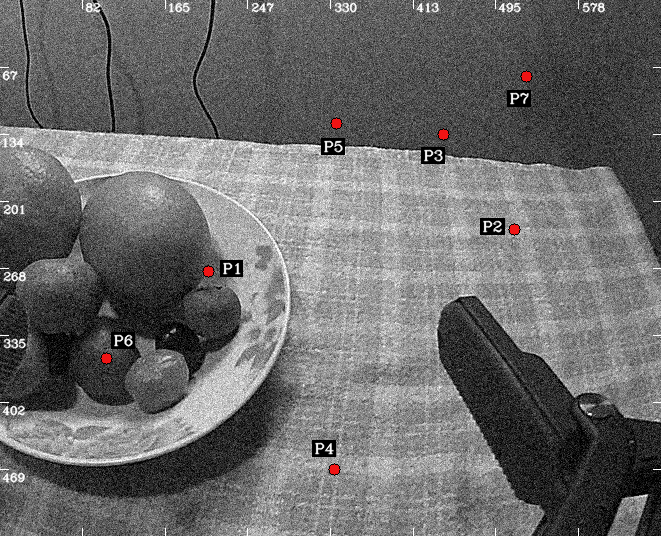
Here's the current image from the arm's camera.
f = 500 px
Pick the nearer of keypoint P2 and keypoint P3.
keypoint P2
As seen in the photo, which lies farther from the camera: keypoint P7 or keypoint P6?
keypoint P7
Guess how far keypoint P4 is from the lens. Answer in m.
0.209
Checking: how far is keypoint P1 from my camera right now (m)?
0.258
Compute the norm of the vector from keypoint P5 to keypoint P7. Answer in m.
0.230
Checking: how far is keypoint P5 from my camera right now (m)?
0.550
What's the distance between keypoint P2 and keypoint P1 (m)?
0.204
